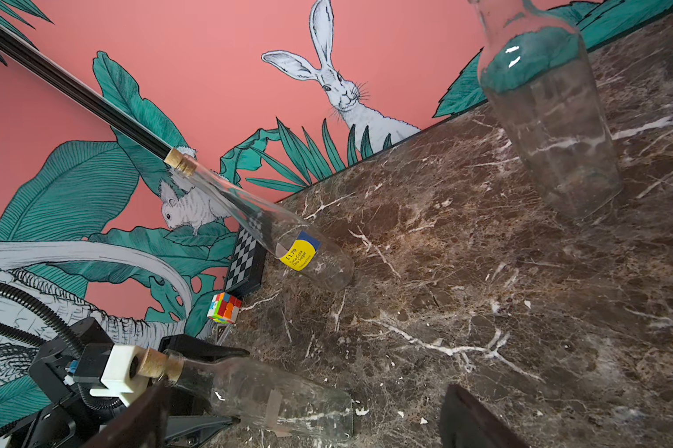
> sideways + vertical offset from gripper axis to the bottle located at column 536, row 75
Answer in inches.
7 right; 3 up
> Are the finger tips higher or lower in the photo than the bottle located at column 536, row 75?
lower
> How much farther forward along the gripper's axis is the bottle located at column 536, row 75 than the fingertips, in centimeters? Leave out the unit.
18
